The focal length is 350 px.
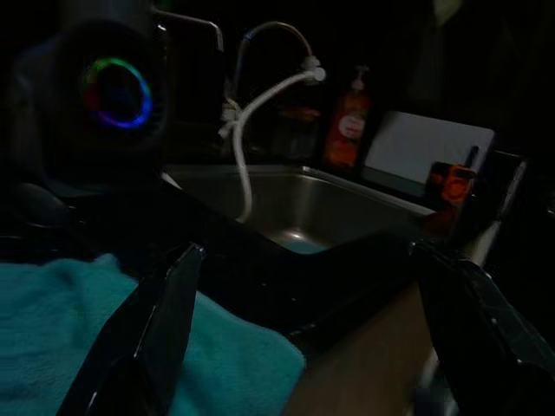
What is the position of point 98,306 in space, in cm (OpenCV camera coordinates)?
(-8.6, 4.7, 15.9)

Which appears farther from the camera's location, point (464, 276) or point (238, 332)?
point (238, 332)

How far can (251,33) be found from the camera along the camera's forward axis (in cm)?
71.0

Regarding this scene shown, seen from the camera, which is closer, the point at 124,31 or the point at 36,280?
the point at 36,280

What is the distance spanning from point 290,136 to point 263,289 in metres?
0.70

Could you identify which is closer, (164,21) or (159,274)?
(159,274)

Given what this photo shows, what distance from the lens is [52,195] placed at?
33.9cm

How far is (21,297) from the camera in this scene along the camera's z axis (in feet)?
0.50

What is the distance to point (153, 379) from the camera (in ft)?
0.22

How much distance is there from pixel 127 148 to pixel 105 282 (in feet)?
0.86

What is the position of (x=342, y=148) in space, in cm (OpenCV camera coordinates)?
(15.8, -15.2, 93.9)

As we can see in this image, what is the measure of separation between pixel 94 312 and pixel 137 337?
109 millimetres

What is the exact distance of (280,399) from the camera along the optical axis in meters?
0.16

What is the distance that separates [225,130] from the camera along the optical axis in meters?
0.72

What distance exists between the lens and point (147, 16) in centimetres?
51.2

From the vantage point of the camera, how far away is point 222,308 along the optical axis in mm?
217

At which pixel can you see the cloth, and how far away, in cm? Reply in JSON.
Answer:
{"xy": [77, 338], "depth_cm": 14.5}

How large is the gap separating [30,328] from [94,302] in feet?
0.08
